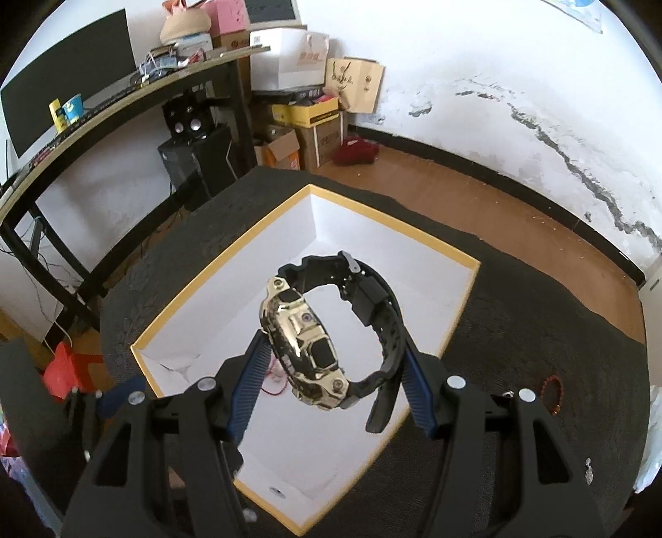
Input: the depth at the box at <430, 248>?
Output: 10.7 in
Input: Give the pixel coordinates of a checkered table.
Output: There isn't a checkered table in this view.
